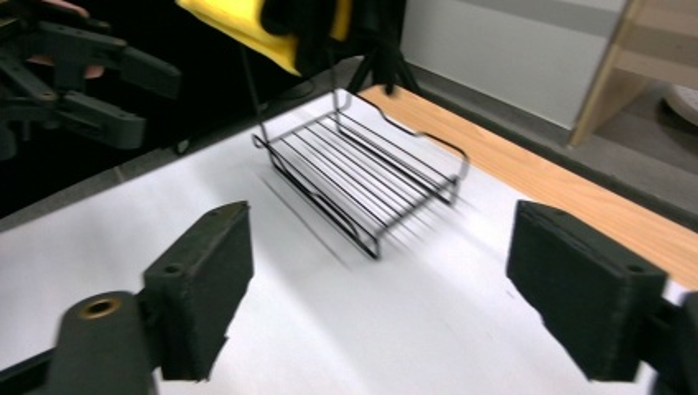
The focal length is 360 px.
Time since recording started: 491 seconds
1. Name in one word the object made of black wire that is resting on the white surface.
Rack
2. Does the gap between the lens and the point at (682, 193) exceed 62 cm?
Yes
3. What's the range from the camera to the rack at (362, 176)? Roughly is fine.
43 cm
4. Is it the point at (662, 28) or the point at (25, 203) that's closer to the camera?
The point at (662, 28)
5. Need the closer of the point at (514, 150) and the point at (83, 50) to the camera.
The point at (83, 50)
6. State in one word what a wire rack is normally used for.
Storage
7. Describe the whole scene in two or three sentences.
A black wire rack stands on a white surface with a wood-coloured strip along its far side. Dark gripper jaws show at the lower left and right, and another dark mechanical gripper is at the upper left. Something yellow and black is at the top, in front of a dark background.
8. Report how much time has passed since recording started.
491 seconds
